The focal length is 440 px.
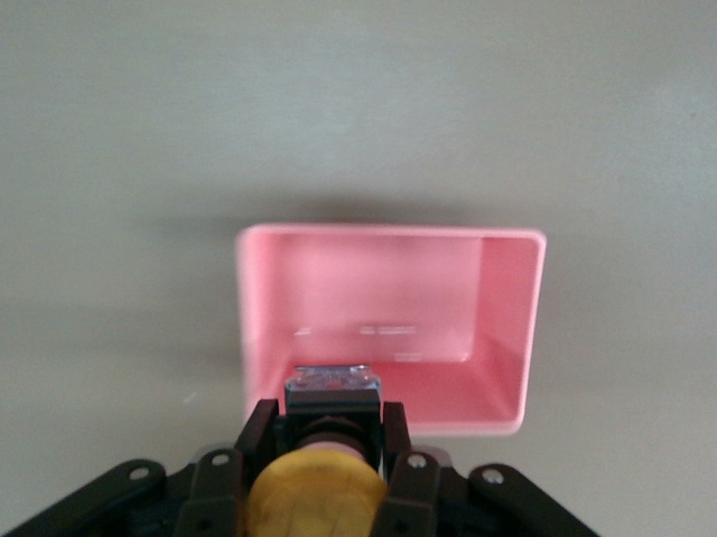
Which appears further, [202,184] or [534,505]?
[202,184]

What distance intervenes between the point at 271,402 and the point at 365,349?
139mm

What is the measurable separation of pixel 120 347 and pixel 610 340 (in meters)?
0.329

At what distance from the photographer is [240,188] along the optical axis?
261 mm

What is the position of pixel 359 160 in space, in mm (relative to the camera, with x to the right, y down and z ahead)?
(-1, -66, 261)

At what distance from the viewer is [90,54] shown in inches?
9.45

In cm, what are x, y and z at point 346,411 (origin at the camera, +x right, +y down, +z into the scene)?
(-0.5, 4.8, 14.6)

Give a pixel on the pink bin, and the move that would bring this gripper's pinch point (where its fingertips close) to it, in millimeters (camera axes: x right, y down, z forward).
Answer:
(387,324), offset (28, -24, 122)

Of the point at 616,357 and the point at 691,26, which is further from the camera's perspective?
the point at 616,357

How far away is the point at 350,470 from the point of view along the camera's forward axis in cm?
11.2

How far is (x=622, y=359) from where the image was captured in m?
0.301

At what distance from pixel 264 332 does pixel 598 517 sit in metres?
0.299

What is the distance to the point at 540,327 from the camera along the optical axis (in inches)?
11.51

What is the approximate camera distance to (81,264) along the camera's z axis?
267 mm

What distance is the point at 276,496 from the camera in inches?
4.33

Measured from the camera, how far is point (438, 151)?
0.262m

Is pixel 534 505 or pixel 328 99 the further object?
pixel 328 99

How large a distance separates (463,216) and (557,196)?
61 mm

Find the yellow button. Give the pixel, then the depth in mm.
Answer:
[318, 499], 109 mm
